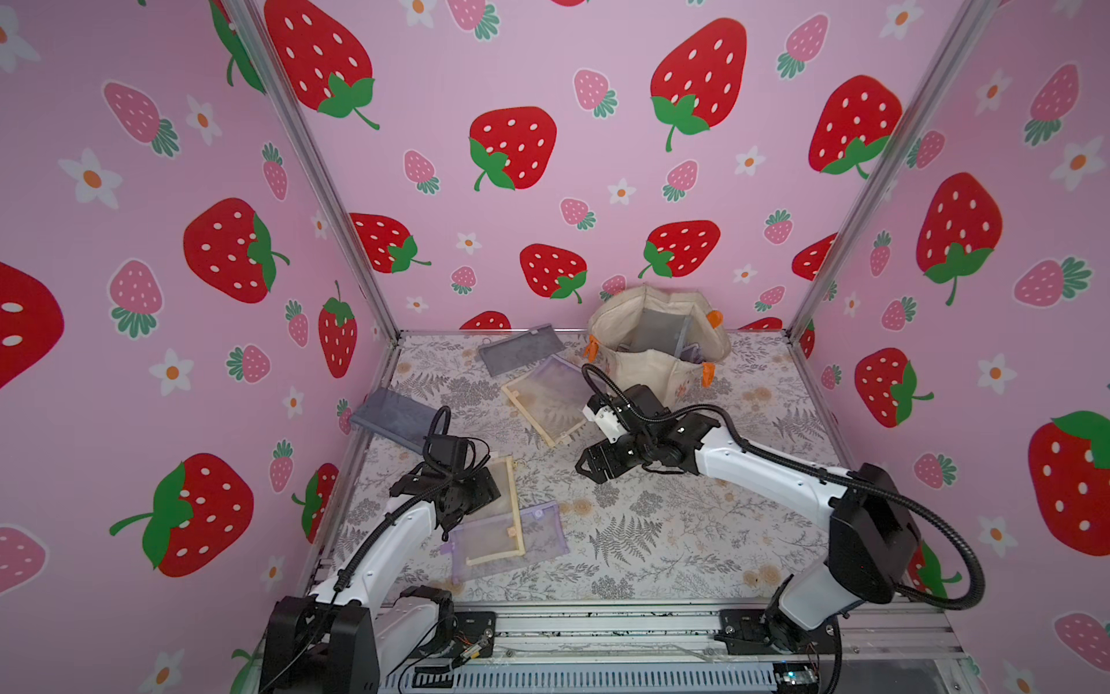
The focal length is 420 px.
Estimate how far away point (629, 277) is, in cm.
113.9
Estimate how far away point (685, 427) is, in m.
0.623
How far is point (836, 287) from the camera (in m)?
1.100
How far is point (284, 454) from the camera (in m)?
0.803
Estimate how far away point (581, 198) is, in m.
0.974
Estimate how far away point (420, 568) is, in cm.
83.1
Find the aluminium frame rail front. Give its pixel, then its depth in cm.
(518, 624), 77.9 cm
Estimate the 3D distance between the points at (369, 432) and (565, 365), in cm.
52.1
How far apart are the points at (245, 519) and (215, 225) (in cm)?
48.6
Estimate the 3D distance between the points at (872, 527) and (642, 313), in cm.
70.8
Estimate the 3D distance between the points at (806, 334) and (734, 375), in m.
0.288
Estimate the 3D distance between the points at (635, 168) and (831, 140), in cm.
39.9
